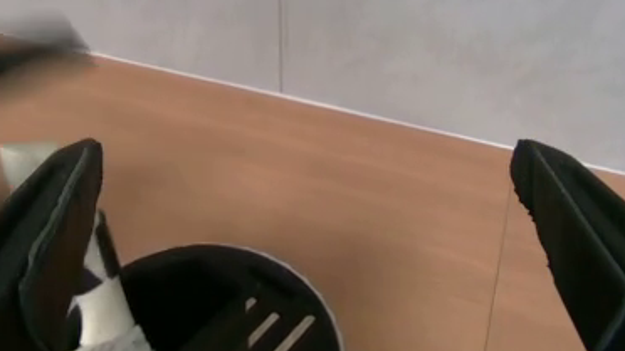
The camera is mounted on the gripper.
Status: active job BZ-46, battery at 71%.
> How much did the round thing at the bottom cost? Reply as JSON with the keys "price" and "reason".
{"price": null, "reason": "The photo doesn't show what it cost."}
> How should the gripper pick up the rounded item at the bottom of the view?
Grip its rim gently and lift slowly.
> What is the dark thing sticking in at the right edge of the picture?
It looks like one of the gripper's own black fingers.
> Range to the surface at x=289, y=212?
0.642 metres.
> Let me know the depth of the point near x=113, y=336.
0.264 metres.
> Compute the depth of the surface at x=289, y=26 in camera coordinates.
0.696 metres.
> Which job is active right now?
The active job is BZ-46.
> What's the z-distance of the surface at x=474, y=20 from the camera?
0.603 metres.
